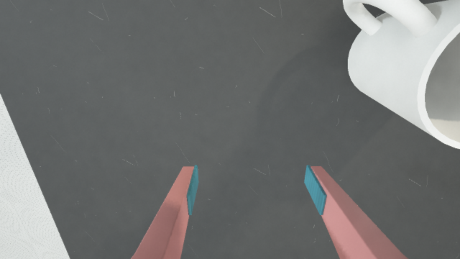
the mug at [410, 61] lateral offset from the jaws (centimetres): right 7.6
the surface at [448, 245] lateral offset from the jaws (centimetres): right 22.9
the surface at [63, 192] lateral offset from the jaws (centimetres): left 23.4
the surface at [57, 57] lateral offset from the jaws (centimetres): left 18.5
the mug at [410, 61] along-axis offset from fingertips (centimetres): 1.8
the surface at [63, 192] forward distance from tips along the approach axis (centimetres): 14.5
Wrist camera up/down from the gripper's centerline toward the mug at [410, 61]: up
